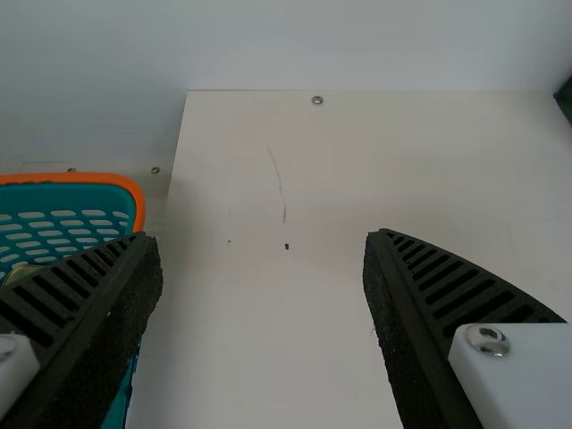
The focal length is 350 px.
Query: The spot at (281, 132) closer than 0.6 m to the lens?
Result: yes
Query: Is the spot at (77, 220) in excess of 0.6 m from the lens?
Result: no
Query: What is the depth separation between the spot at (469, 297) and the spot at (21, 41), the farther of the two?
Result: Approximately 0.315 m.
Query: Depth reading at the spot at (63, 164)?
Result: Around 0.568 m.
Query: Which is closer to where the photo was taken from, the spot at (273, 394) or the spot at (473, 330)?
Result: The spot at (473, 330) is closer.
